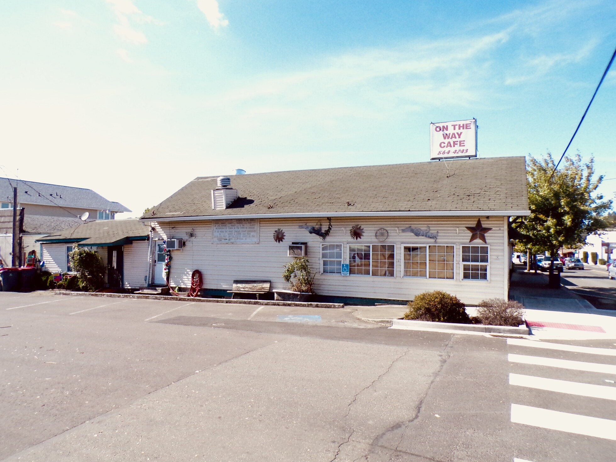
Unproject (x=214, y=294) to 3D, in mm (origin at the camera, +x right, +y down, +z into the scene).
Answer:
(-4011, 2712, 18523)

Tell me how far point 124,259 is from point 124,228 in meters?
2.10

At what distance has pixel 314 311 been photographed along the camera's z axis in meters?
14.1

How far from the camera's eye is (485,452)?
453 cm

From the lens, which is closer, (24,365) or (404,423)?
(404,423)

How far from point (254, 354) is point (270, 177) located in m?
13.7

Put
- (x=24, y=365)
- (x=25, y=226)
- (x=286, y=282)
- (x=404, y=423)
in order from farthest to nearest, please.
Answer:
(x=25, y=226) → (x=286, y=282) → (x=24, y=365) → (x=404, y=423)

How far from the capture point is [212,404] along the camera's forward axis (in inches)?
232

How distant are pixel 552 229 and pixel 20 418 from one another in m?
21.6

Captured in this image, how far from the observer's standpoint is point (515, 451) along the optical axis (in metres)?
4.55

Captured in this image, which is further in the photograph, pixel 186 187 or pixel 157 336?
pixel 186 187

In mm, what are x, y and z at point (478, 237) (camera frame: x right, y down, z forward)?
(5510, 198, 13901)

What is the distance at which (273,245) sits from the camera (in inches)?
680

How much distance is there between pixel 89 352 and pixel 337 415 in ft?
19.6

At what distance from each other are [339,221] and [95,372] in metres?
10.2

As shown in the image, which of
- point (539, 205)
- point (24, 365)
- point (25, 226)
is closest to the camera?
point (24, 365)

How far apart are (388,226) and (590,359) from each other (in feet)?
26.4

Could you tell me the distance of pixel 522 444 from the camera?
470cm

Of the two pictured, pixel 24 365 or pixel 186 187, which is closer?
pixel 24 365

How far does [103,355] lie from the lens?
865cm

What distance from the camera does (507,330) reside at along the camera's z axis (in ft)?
33.9

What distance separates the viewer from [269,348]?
29.8ft

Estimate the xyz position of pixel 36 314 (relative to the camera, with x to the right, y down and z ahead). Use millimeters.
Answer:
(-8901, 2755, 14290)
